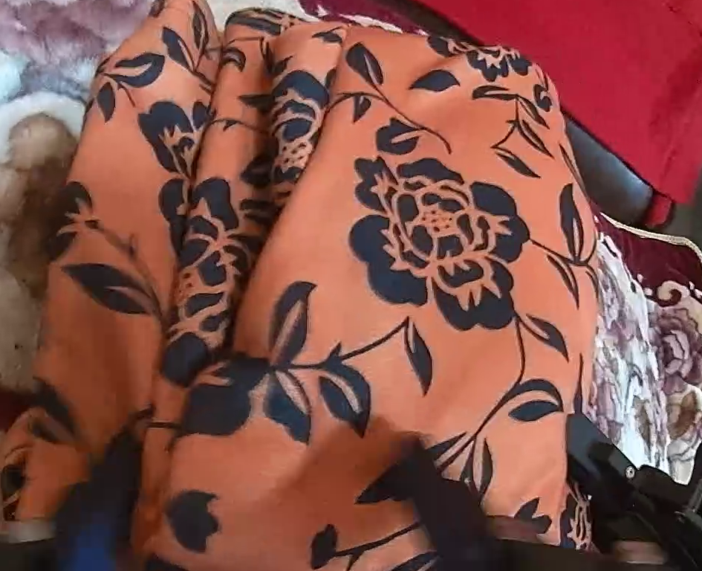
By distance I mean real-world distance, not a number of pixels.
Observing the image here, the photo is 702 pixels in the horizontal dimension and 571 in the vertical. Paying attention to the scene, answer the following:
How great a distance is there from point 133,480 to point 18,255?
90mm

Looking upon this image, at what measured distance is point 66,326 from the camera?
0.322 ft

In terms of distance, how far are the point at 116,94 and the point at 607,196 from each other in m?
0.726

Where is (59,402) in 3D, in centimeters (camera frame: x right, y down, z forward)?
(-7.0, 2.8, 9.1)

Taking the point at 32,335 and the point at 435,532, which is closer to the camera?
the point at 435,532

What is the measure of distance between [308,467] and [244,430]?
0.056 feet

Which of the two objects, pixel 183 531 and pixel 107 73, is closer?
pixel 183 531

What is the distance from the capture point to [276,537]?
3.48 inches

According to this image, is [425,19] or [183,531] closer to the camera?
[183,531]

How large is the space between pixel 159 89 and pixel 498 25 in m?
0.475

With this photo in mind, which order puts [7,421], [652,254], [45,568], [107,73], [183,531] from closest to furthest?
1. [45,568]
2. [183,531]
3. [7,421]
4. [107,73]
5. [652,254]

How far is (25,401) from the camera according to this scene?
10.8 cm

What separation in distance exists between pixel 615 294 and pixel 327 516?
487mm

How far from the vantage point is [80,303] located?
0.101m

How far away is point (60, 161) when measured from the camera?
141 mm

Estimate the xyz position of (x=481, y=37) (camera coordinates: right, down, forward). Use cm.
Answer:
(16.5, -29.0, 46.8)

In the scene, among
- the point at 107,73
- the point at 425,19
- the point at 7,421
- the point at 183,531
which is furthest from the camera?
the point at 425,19

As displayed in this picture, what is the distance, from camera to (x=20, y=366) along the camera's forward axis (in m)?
0.110

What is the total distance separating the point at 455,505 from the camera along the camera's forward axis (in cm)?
8.5

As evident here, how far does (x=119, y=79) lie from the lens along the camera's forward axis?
0.430ft

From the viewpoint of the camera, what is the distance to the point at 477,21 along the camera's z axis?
456 millimetres

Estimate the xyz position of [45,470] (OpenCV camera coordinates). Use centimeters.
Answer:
(-7.0, 4.3, 8.2)
